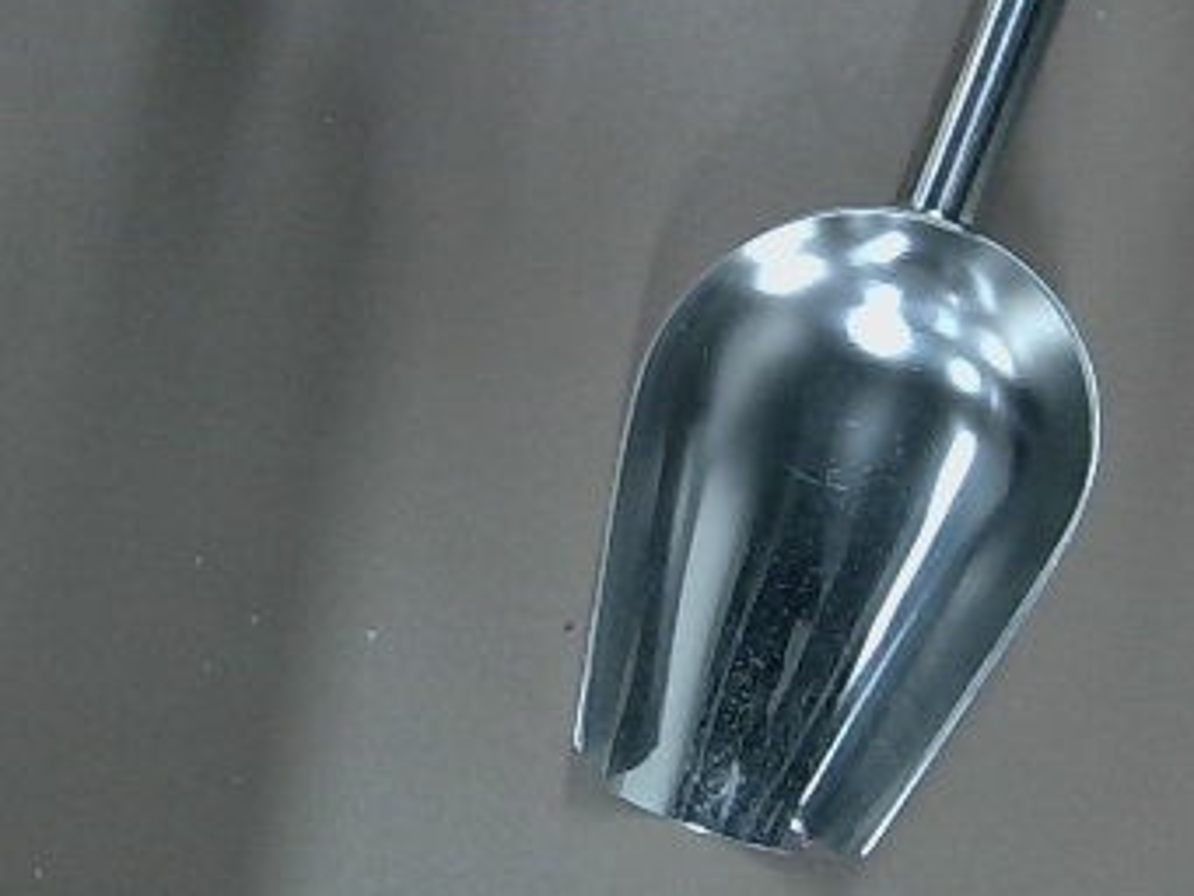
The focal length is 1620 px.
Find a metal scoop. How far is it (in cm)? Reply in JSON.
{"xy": [859, 446], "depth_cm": 35.3}
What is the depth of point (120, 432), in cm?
37.5
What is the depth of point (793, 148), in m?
0.381
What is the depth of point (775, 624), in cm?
35.6
